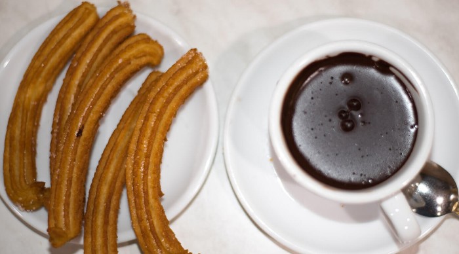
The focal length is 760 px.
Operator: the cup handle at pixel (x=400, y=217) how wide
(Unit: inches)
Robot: 0.6 in.
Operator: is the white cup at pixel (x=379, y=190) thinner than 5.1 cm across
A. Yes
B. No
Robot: B.
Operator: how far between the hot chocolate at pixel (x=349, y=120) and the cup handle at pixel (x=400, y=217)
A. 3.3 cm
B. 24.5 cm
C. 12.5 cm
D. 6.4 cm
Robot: D.
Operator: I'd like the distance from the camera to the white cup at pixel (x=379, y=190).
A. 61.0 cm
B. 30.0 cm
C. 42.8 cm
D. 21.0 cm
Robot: C.
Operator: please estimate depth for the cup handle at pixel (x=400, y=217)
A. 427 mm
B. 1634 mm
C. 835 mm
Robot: A.
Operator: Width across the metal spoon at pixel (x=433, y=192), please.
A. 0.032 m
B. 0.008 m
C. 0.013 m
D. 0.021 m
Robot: A.
